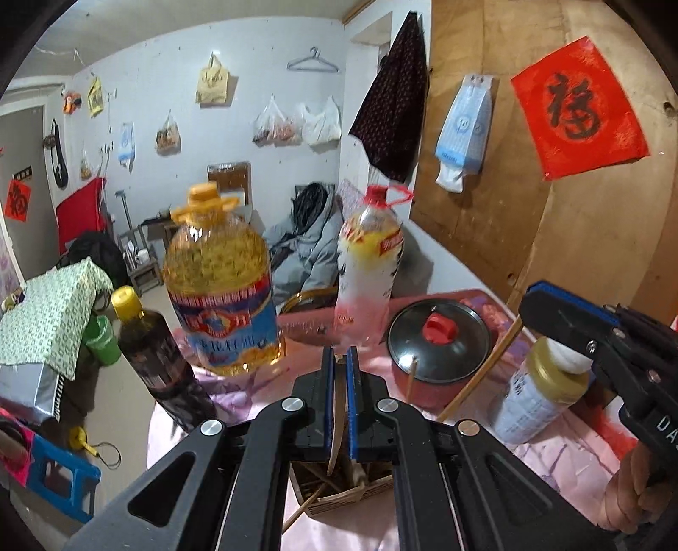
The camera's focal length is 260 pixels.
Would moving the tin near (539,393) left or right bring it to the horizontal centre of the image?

left

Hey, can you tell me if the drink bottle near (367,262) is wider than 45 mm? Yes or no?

yes

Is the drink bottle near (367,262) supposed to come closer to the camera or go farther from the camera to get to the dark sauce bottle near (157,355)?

closer

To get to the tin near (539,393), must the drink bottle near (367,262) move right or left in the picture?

right

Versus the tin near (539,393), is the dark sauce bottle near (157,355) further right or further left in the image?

left

